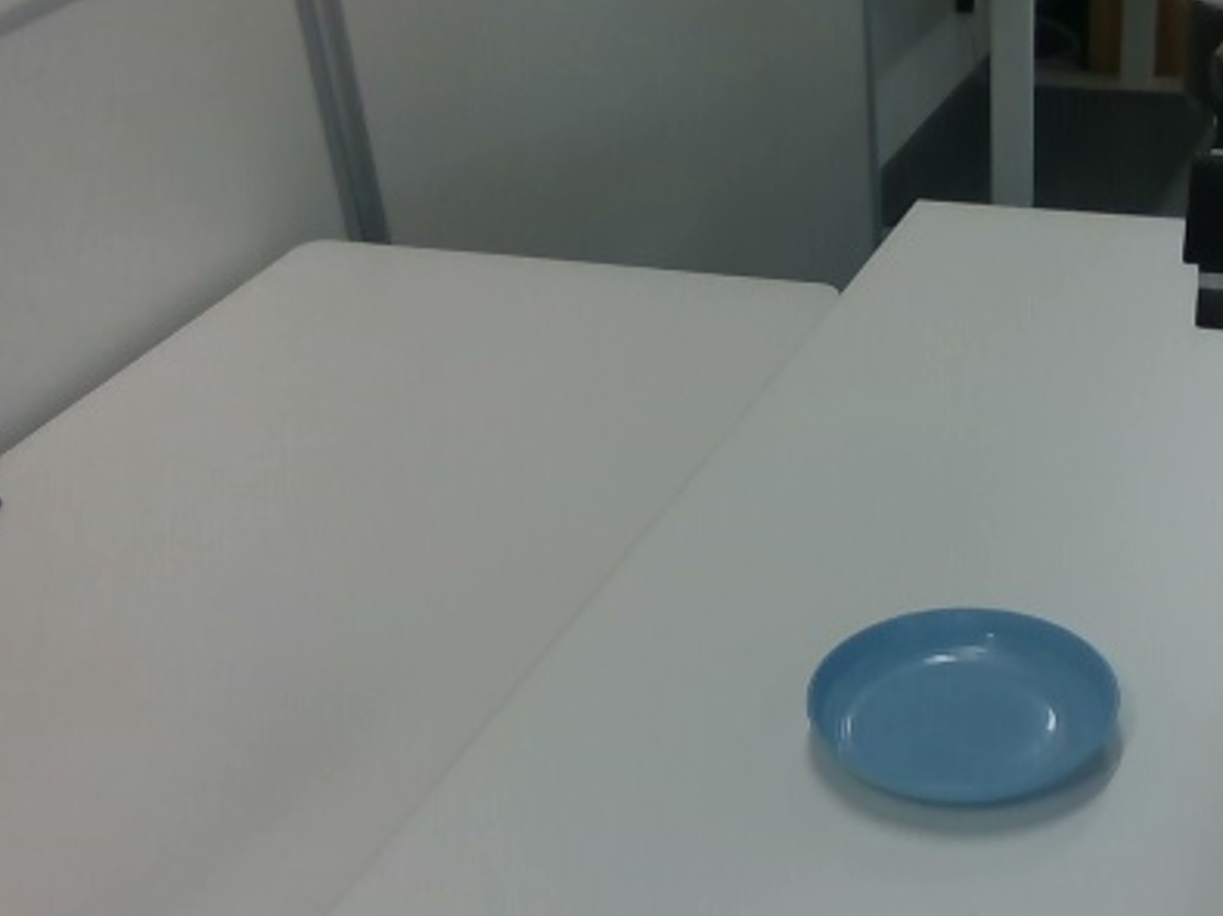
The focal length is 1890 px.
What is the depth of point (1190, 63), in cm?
99.3
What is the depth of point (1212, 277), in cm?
101.9
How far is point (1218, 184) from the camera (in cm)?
97.5
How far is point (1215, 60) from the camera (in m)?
0.975
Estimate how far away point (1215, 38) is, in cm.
96.8
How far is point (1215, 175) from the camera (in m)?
0.974
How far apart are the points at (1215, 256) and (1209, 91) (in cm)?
8.4
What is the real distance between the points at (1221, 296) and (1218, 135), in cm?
8.4
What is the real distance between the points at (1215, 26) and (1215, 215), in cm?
9.4
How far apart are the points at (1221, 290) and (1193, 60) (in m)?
0.119
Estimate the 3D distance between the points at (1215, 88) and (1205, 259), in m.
0.086
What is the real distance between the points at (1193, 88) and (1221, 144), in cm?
3.3
